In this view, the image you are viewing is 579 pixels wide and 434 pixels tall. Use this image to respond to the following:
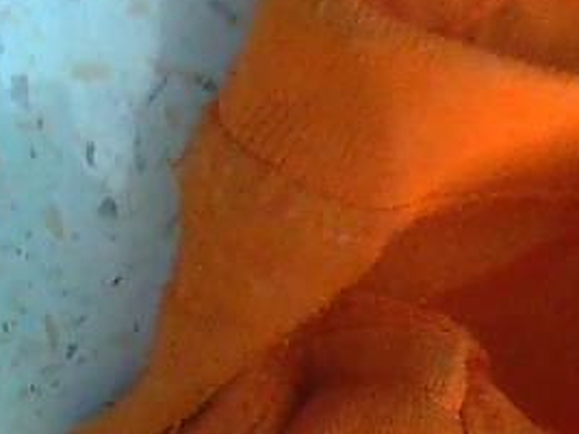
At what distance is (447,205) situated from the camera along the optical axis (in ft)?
0.323

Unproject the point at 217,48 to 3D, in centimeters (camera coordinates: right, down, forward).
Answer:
(-0.7, -1.6, 8.3)

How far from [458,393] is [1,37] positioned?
61 mm

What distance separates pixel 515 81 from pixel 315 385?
0.130 feet

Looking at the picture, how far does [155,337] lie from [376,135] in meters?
0.031

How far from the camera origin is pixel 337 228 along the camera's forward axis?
0.280 feet

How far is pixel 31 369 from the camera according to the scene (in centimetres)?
8.4

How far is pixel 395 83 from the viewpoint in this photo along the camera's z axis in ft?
0.272

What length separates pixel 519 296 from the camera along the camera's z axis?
0.356 ft

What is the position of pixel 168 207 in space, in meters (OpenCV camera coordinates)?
(-0.012, -0.001, 0.086)

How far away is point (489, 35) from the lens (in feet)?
0.310

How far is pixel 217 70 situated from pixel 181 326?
0.026m

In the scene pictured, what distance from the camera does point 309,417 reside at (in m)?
0.092

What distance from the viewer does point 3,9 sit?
72 mm

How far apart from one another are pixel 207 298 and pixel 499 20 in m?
0.044

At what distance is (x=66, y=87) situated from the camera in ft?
0.253

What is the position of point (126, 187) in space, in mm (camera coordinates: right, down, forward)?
(-16, -3, 83)
